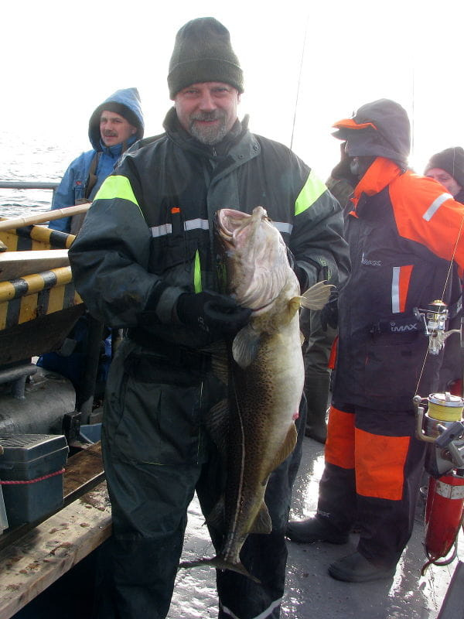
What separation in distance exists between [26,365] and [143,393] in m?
1.16

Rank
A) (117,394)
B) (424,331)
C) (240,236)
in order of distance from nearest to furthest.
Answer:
(240,236)
(117,394)
(424,331)

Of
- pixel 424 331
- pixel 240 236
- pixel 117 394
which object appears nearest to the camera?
pixel 240 236

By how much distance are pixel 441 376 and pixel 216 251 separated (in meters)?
2.31

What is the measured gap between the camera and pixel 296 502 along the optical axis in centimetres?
399

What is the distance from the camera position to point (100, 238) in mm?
2252

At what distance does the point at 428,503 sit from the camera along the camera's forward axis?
3.12m

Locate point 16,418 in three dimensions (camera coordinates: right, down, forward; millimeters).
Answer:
(-1161, 585, 3104)

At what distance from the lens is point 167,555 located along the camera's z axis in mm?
2439

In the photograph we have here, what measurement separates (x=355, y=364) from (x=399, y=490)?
28.7 inches

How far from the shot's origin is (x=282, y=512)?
2596 millimetres

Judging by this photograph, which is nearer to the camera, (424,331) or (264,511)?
(264,511)

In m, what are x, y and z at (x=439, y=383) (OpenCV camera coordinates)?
(1.35, 0.48, 3.75)

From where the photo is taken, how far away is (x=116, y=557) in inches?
95.3

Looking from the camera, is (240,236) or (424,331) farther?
(424,331)

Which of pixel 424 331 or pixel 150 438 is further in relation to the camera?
pixel 424 331

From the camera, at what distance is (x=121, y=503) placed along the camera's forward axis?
2.36 metres

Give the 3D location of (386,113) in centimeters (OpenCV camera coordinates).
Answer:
(91, -115, 338)

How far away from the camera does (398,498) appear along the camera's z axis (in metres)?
3.16

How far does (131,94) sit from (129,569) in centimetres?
371

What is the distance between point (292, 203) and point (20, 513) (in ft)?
5.66

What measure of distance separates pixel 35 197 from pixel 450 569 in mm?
16285

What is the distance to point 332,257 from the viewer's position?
2586 millimetres
